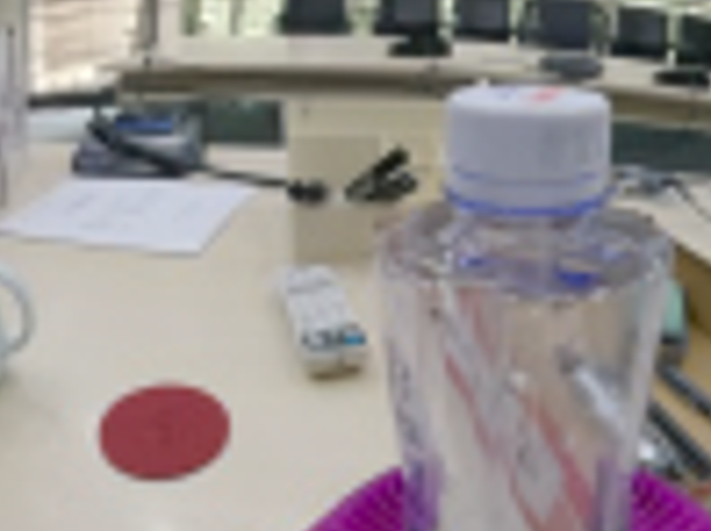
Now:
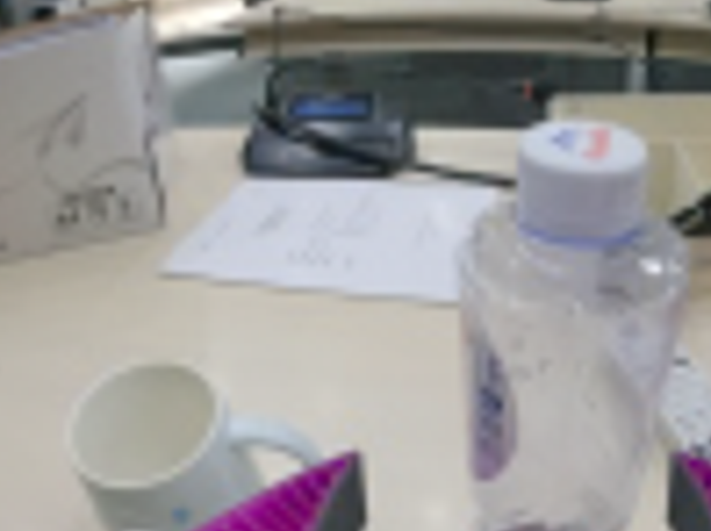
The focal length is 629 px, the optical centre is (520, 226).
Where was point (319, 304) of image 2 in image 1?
[91, 253]
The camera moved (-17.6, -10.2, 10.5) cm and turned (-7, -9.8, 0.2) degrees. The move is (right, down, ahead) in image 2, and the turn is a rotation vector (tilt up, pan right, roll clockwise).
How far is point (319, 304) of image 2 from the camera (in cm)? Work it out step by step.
Same point in image 1: (91, 253)
Lens distortion: too large to triangulate
Depth by eye ≈ 48.2 cm
